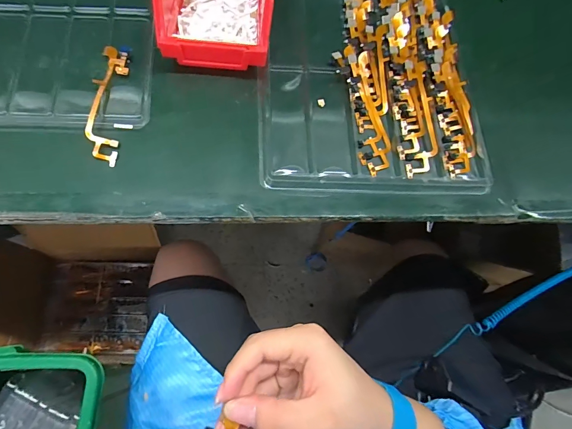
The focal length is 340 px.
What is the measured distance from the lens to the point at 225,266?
38.60 inches

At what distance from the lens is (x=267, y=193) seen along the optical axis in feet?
1.023

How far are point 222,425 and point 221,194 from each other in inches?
7.00

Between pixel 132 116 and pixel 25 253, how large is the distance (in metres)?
0.603

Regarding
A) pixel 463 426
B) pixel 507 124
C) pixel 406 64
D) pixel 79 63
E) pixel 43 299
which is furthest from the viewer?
pixel 43 299

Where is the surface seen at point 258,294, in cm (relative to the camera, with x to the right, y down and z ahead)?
(-8.4, 23.1, 97.4)

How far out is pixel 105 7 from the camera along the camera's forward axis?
1.147 feet

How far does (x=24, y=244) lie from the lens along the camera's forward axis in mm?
687

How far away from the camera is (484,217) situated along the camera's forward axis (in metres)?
0.347

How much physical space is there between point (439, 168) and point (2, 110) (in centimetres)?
42.6

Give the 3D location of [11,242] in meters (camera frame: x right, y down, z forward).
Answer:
(-0.591, 0.060, 0.664)

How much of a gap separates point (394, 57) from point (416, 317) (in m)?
0.401

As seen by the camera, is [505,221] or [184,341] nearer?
[505,221]

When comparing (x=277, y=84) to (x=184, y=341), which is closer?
(x=277, y=84)

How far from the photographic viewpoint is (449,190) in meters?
0.346

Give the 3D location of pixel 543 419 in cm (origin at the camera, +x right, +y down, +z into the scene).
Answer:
(80.6, 64.9, 117.9)

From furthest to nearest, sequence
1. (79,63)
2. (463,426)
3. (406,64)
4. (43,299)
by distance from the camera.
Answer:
(43,299), (406,64), (79,63), (463,426)

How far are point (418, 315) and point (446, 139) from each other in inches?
12.85

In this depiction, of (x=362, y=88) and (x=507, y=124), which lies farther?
(x=507, y=124)

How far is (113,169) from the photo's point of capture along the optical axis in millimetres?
293

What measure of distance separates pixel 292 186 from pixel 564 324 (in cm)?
53.4

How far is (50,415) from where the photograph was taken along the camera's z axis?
375 mm

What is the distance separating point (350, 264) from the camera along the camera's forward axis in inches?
37.38
